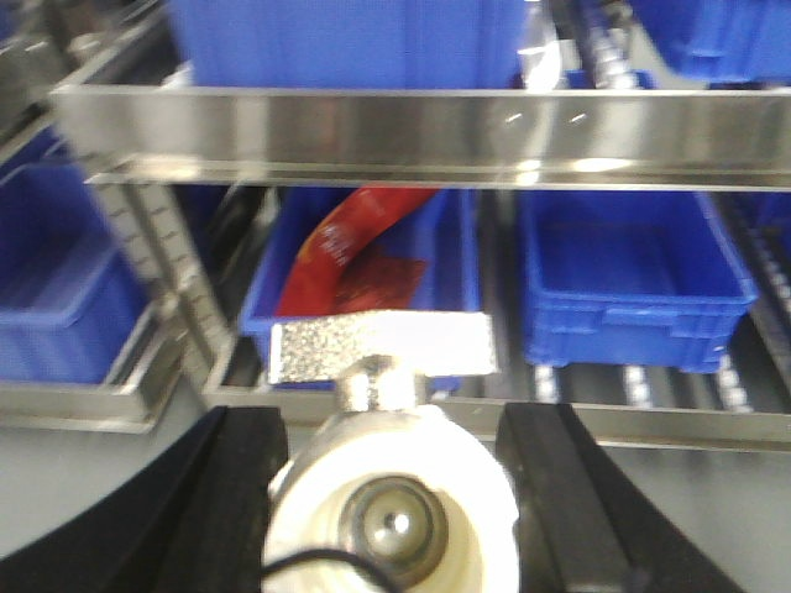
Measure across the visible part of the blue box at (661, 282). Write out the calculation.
Real span ≈ 33.9 cm
Endpoints: (525, 282), (752, 282)
Apparent span = 752 - 525 = 227 px
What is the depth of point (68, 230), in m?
1.276
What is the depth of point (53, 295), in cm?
117.3
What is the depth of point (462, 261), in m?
1.047
